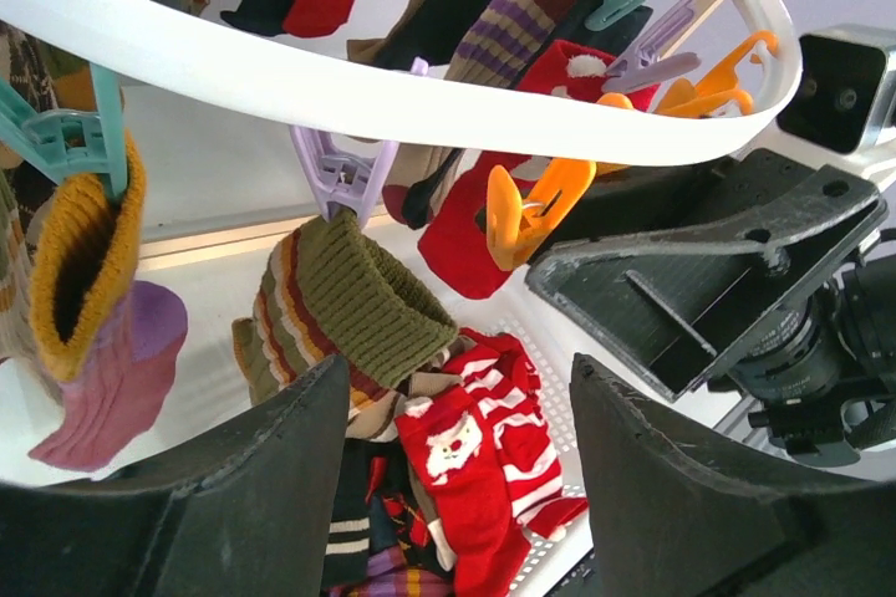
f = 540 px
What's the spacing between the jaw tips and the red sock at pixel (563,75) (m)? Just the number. 0.155
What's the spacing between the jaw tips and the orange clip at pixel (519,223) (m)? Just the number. 0.055
